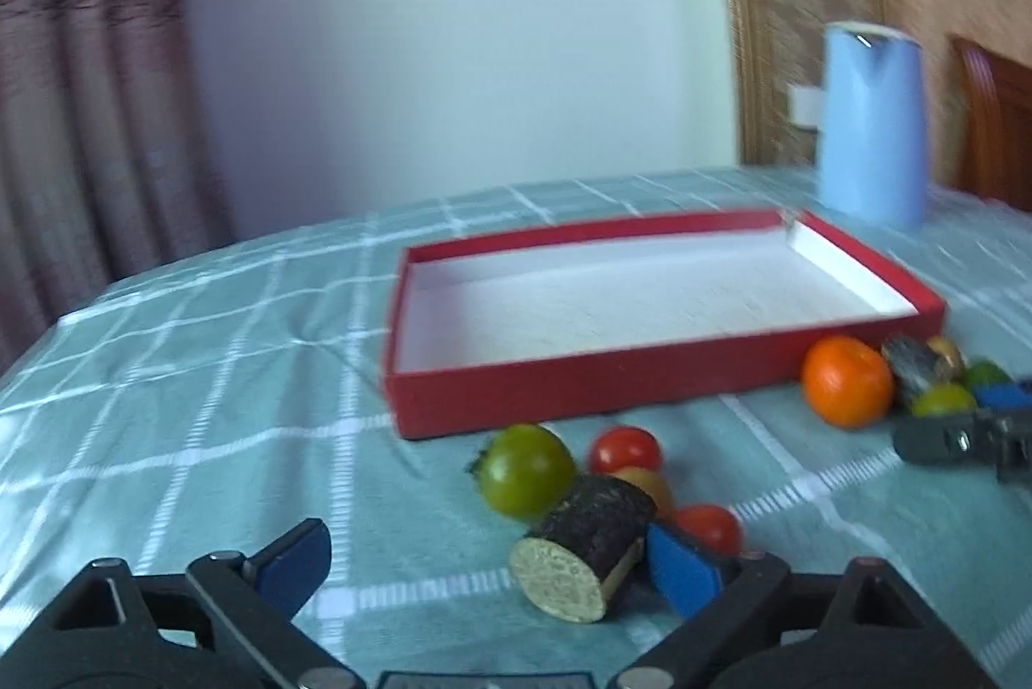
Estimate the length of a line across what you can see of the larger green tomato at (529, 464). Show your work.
True size ~ 3.5 cm
Opposite edges: (488, 505), (558, 437)
Size in pixels = sqrt((558 - 488)**2 + (505 - 437)**2) = 98 px
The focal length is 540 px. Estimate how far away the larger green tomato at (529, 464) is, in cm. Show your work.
Distance = focal length * true size / size in pixels = 540 * 3.5 / 98 = 19.3 cm
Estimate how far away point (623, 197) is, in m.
0.589
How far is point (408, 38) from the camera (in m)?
1.004
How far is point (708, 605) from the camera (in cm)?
7.8
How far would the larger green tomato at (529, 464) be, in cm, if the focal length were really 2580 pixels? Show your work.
Distance = focal length * true size / size in pixels = 2580 * 3.5 / 98 = 92.1 cm
